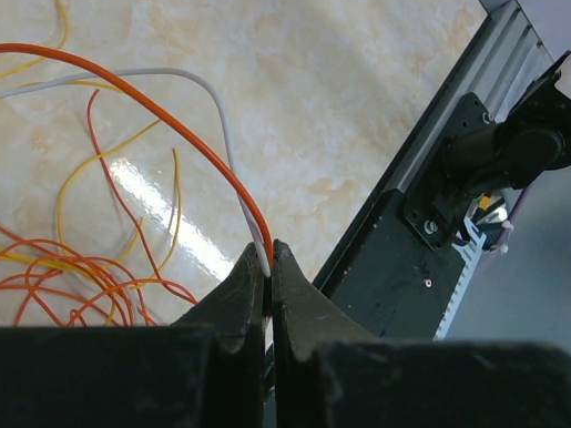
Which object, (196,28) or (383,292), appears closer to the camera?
(196,28)

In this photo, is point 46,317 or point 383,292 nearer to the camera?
point 46,317

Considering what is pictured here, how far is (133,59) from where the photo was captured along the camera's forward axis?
0.29 meters

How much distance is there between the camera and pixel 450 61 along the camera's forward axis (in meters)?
0.50

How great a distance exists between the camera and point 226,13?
0.34m

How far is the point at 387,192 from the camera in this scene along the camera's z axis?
1.350 feet

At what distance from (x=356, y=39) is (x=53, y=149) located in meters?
0.30

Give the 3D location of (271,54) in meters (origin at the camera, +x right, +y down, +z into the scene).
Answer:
(-0.012, -0.134, 0.358)

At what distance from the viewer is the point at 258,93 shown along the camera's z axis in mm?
346

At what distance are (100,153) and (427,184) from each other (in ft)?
0.99

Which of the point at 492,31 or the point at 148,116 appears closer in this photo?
the point at 148,116

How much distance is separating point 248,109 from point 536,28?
511mm

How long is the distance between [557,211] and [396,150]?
28.9cm

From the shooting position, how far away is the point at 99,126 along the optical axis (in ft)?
0.90

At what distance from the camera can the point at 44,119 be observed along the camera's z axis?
0.26m

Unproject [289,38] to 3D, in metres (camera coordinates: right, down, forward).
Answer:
(0.004, -0.153, 0.372)

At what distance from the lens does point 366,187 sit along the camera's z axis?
0.40 meters
